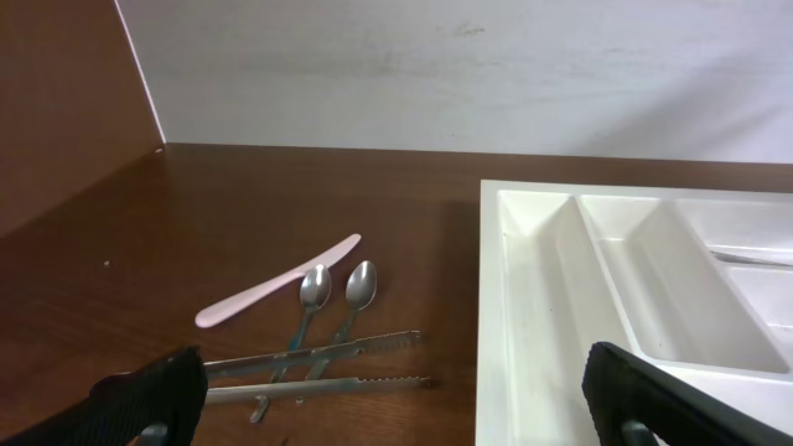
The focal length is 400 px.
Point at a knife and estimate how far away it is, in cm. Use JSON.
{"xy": [218, 311], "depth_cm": 34.6}
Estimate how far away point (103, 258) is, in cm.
42.5
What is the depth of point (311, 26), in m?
0.553
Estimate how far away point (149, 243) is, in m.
0.443
